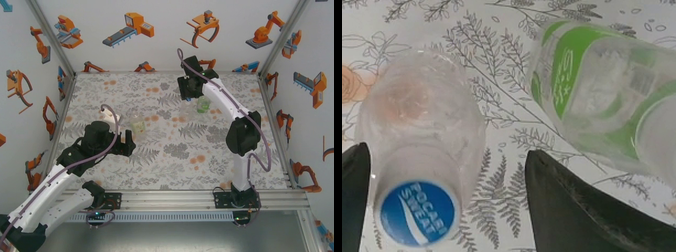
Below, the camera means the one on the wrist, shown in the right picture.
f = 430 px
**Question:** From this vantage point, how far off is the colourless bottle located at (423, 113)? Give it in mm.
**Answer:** About 291 mm.

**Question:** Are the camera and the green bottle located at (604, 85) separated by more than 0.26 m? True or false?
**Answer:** False.

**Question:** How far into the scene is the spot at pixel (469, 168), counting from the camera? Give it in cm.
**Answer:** About 31.0 cm.

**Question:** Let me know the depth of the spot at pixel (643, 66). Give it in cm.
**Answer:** About 17.5 cm.

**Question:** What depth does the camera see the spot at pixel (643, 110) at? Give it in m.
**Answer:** About 0.163 m.

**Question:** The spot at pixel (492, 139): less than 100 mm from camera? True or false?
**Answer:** False.

